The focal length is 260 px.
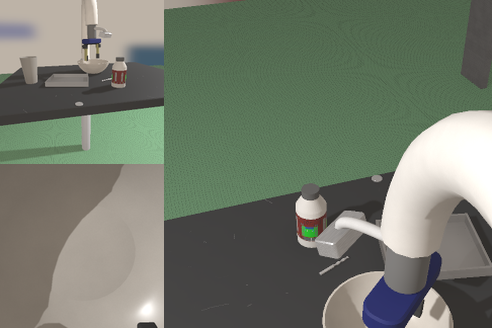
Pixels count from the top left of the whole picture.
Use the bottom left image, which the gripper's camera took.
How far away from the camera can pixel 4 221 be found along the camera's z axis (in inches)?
6.46

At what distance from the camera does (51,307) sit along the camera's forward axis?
194 mm

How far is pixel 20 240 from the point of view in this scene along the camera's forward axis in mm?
179

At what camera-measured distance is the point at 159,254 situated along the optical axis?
7.30 inches

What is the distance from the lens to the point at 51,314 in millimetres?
193

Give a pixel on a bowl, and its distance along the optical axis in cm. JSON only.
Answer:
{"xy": [75, 254], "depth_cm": 18.7}

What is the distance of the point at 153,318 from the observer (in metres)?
0.19

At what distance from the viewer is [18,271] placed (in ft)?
0.60

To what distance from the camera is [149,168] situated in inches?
6.05
